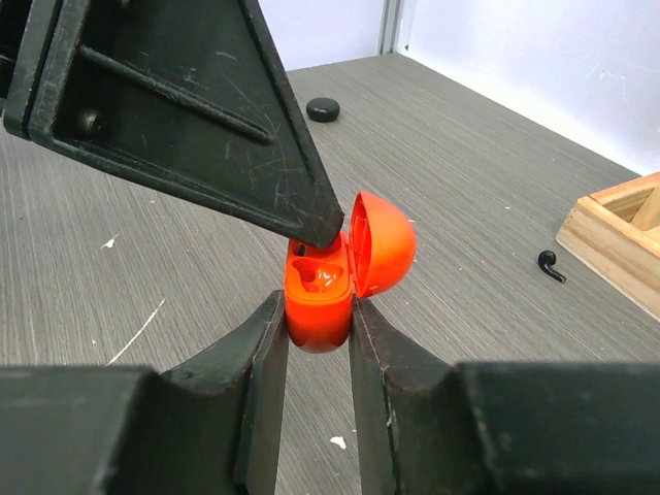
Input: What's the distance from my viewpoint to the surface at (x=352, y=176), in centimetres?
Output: Approx. 47.9 centimetres.
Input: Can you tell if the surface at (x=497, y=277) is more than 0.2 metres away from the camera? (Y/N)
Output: Y.
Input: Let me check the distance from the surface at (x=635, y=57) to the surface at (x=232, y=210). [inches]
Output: Approx. 24.6 inches.
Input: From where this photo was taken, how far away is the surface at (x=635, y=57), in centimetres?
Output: Approx. 50.9 centimetres.
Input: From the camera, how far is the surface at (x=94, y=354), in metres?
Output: Approx. 0.295 metres.
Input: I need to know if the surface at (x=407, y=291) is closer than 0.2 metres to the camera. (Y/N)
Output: N.
